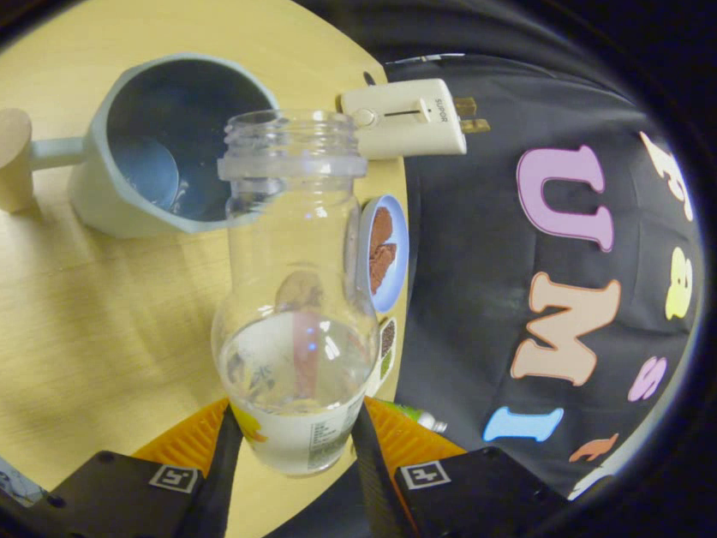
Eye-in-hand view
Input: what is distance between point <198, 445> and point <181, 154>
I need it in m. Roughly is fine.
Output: About 0.21 metres, straight-line.
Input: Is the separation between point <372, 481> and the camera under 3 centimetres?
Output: No.
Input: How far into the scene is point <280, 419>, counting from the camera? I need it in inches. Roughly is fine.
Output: Approximately 3 inches.
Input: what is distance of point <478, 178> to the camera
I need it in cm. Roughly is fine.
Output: That's 71 centimetres.
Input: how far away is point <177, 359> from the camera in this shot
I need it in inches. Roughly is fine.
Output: Roughly 7 inches.
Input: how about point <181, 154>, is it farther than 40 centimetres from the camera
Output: No.
